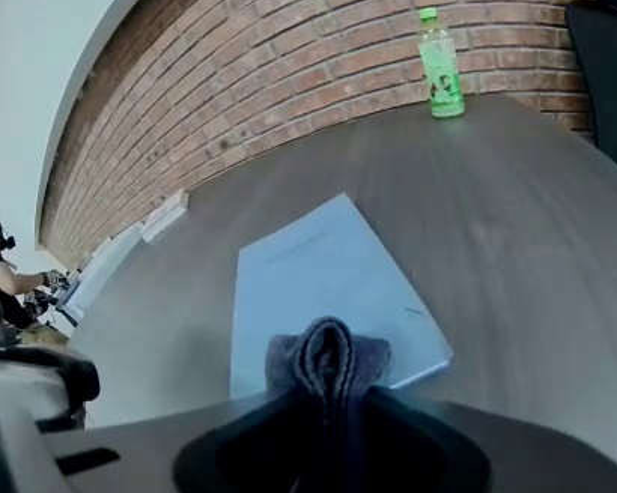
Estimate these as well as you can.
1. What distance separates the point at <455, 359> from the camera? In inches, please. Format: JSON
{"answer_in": 3.9}
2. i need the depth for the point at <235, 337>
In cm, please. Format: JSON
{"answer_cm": 18.2}
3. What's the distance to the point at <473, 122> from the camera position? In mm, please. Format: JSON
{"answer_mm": 314}
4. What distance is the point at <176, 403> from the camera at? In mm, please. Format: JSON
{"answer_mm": 164}
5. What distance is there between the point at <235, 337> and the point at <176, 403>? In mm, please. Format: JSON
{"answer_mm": 88}
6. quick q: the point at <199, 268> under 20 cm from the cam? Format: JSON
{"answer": false}
